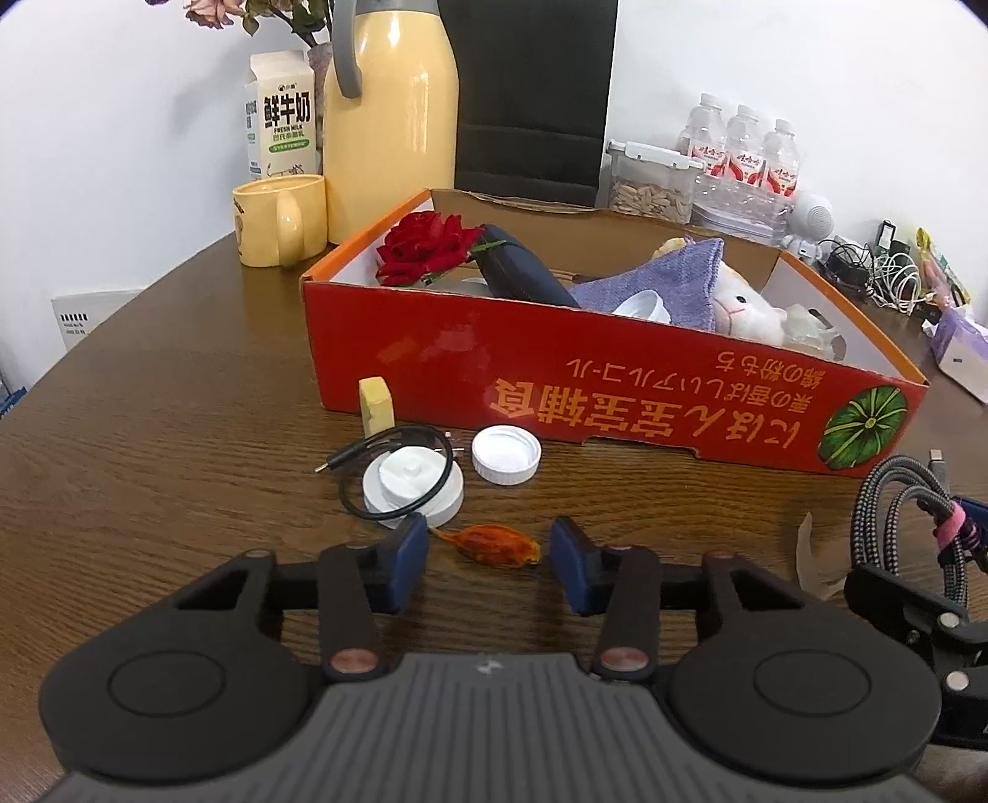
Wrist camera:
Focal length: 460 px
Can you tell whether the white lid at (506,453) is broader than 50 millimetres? No.
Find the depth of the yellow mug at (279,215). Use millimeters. 336
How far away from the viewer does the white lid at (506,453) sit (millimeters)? 198
